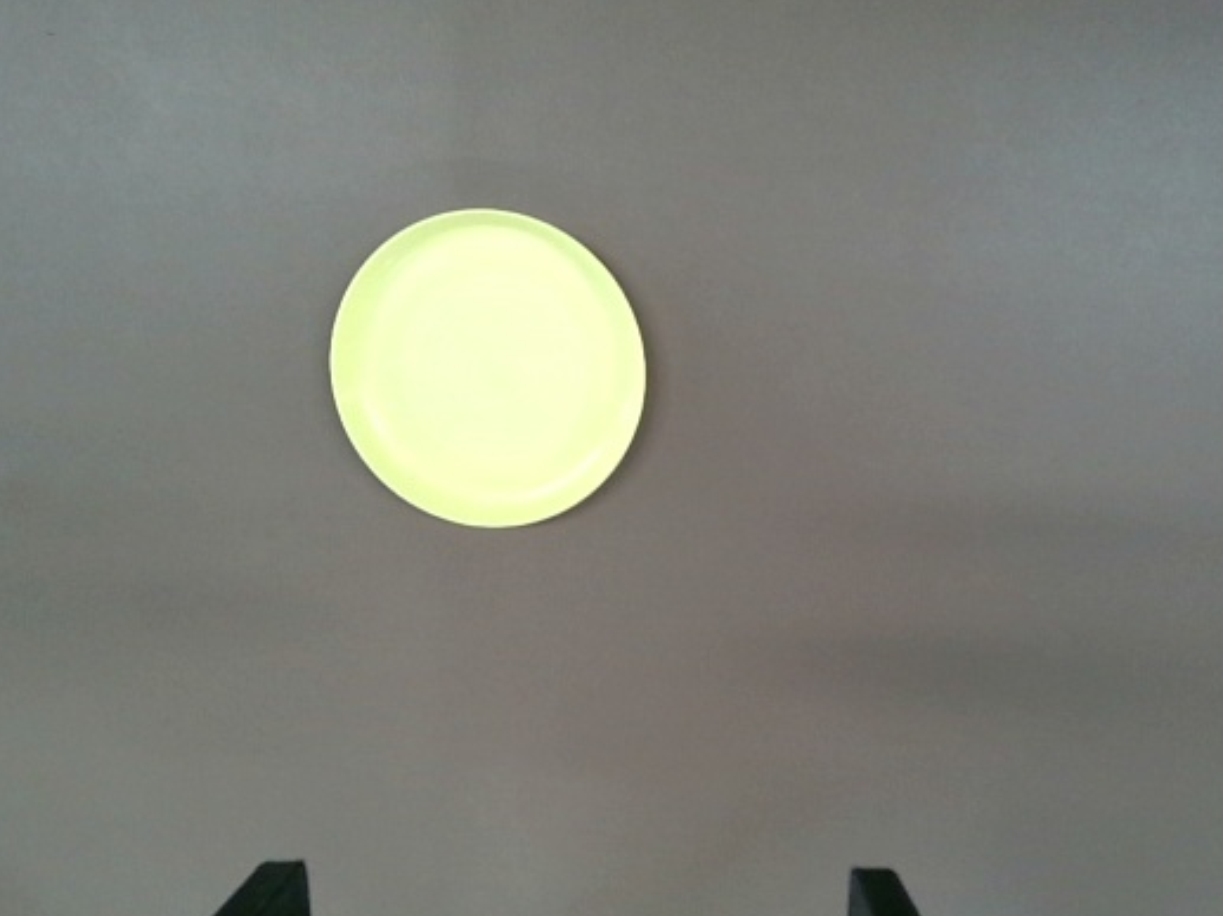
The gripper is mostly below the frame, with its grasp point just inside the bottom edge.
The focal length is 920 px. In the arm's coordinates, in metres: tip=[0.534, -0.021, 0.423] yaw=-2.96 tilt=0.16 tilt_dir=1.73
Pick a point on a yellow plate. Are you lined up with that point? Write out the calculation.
Yellow plate: at (488, 346)
Spot straight below the gripper: (626, 468)
Error right in the picture: about -0.080 m
Error up in the picture: about 0.076 m
Picture right, in the arm's axes = (cos(yaw), sin(yaw)) = (cos(-2.96), sin(-2.96)) = (-0.984, -0.181)
Picture up, in the arm's axes = (-sin(yaw), cos(yaw)) = (0.181, -0.984)
Move = error right * picture right + error up * picture up = -0.080 * (-0.984, -0.181) + 0.076 * (0.181, -0.984) = (0.092, -0.060) m
New position = tip + move = (0.534, -0.021) + (0.092, -0.060) = (0.626, -0.081) m
Length of the move = sqrt(0.092^2 + (-0.060)^2) = 0.110 m
Lined up (within 0.02 m)? 0.110 >= 0.02, so no
